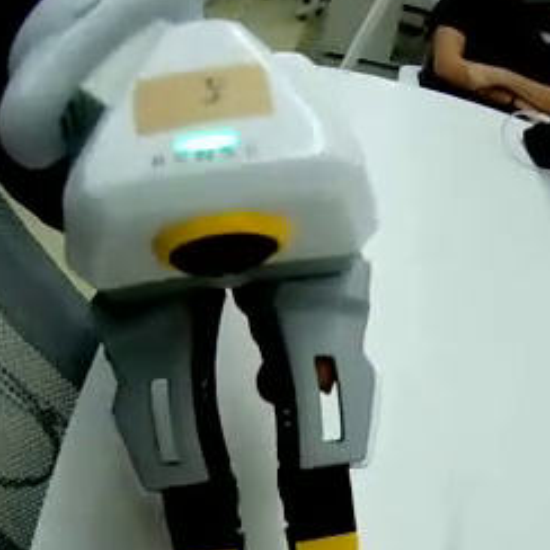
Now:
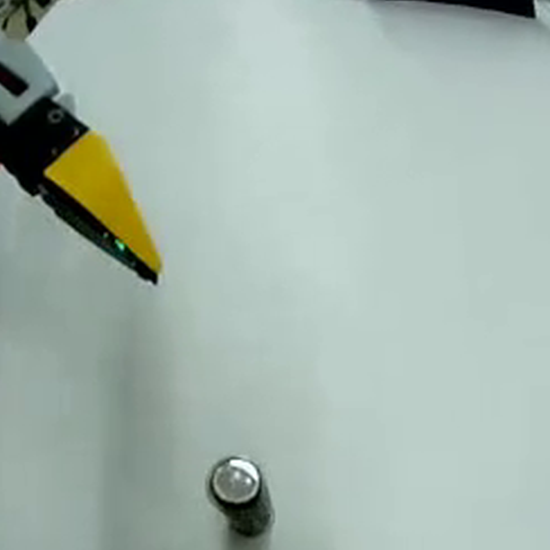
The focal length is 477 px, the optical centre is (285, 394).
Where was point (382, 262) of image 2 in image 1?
[540, 453]
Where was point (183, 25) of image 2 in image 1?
[386, 148]
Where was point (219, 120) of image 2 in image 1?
[432, 282]
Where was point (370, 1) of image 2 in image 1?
[541, 172]
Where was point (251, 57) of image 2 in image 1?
[450, 214]
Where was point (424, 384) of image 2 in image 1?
out of view
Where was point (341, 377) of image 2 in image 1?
[507, 537]
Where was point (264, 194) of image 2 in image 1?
[468, 373]
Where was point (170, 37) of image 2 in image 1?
[376, 158]
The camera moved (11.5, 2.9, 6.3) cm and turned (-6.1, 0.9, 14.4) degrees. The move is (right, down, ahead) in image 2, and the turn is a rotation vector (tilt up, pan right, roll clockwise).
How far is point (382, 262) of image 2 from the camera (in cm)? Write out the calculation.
Match in image 1: (540, 453)
Lens distortion: too large to triangulate
Depth by eye ≈ 21.4 cm
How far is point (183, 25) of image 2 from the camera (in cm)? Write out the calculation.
Match in image 1: (386, 148)
Lens distortion: too large to triangulate
Depth by eye ≈ 32.5 cm
